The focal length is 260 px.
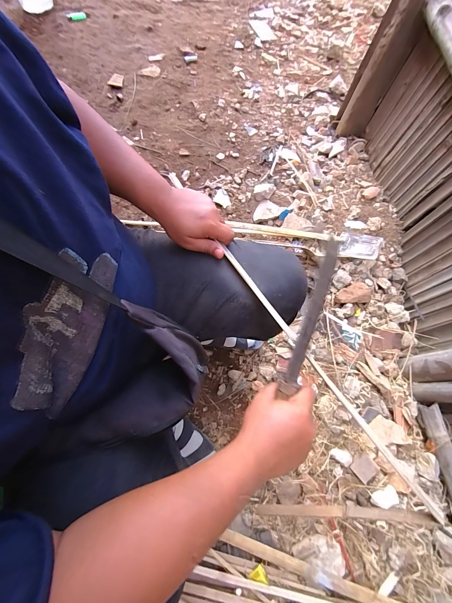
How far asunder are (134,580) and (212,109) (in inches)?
54.39

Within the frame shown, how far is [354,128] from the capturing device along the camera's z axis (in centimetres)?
101.6

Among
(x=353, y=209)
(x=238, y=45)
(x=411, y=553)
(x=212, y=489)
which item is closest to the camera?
(x=212, y=489)

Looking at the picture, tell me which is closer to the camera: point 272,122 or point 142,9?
point 272,122

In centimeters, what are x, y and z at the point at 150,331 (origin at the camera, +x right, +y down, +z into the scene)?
(-9.1, 3.5, 30.6)

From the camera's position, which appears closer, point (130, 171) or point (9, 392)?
point (9, 392)

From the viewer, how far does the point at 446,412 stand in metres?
0.69

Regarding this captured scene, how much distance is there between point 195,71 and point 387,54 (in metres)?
0.79

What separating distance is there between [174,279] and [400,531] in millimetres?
803

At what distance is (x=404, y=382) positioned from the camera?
73.7 cm

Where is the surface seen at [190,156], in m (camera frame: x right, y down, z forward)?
(-0.142, -0.578, 1.024)

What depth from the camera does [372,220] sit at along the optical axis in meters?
0.85

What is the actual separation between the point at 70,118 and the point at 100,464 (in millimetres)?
414

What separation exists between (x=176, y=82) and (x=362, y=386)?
4.701 feet

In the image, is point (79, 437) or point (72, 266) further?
point (79, 437)

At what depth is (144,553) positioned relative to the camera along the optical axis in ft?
0.76

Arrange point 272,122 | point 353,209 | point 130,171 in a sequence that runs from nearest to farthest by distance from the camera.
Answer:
point 130,171, point 353,209, point 272,122

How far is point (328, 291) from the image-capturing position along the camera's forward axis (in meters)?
0.83

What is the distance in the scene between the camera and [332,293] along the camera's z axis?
2.705 ft

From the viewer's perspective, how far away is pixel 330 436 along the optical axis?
27.68 inches

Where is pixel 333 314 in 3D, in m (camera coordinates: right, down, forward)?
(0.333, 0.040, 0.793)

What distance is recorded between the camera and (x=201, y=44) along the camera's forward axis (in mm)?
1233

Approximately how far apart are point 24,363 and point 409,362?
874 mm
